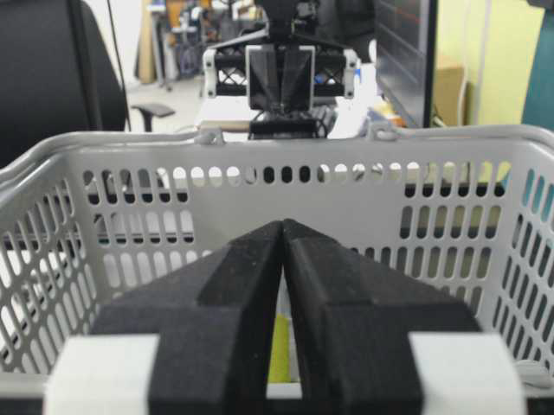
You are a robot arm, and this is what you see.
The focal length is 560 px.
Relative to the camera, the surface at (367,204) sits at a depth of 0.514 m.
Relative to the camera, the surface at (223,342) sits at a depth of 0.080 m.
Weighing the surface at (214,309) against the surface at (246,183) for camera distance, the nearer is the surface at (214,309).
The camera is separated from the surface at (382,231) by 0.526 m.
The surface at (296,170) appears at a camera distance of 0.500 m.
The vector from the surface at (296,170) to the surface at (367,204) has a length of 0.073 m.
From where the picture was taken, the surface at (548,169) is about 0.457 m away.
